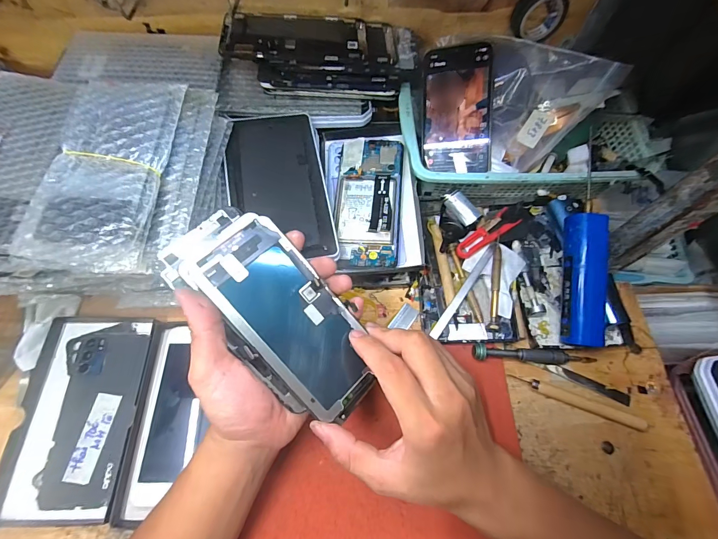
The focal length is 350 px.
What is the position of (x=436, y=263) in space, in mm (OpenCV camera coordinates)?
(88, -7, 398)

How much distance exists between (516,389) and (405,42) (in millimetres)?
395

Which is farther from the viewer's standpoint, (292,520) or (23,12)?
(23,12)

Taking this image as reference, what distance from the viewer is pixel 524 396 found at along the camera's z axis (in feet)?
1.155

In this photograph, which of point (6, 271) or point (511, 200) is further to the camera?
point (511, 200)

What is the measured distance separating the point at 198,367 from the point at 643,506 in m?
0.393

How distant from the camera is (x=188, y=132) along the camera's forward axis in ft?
1.057

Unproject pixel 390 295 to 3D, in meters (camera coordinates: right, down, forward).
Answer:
(0.035, 0.029, 0.397)

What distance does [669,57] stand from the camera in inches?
22.07

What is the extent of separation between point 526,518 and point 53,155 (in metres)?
0.459

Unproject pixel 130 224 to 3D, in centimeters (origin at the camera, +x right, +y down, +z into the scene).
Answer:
(-16.9, -3.3, 26.2)

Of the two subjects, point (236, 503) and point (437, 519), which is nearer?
point (236, 503)

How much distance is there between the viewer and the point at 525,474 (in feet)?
0.880

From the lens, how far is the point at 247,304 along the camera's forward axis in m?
0.259

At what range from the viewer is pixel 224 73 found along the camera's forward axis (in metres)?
0.420

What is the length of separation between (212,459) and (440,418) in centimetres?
16.2

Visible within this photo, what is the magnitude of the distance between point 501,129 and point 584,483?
1.182 ft

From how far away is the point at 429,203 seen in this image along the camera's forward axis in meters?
0.425

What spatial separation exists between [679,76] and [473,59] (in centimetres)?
44.4

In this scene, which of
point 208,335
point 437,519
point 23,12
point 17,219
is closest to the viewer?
point 208,335

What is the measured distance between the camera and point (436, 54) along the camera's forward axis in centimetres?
38.6

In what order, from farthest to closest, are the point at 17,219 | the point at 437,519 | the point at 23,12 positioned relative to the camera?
the point at 23,12
the point at 437,519
the point at 17,219

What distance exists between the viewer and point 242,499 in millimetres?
259
